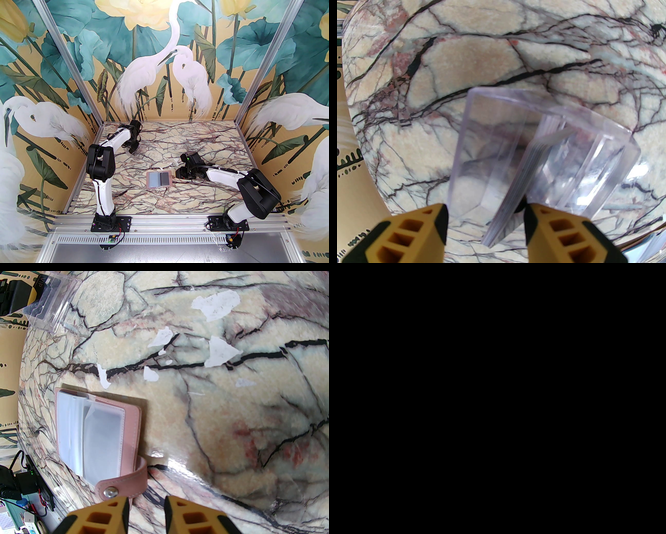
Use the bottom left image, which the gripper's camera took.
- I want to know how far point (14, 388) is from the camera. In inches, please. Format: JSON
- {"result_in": 19.8}
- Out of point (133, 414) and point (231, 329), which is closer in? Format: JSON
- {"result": "point (231, 329)"}
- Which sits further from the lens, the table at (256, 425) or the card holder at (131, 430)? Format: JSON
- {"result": "card holder"}
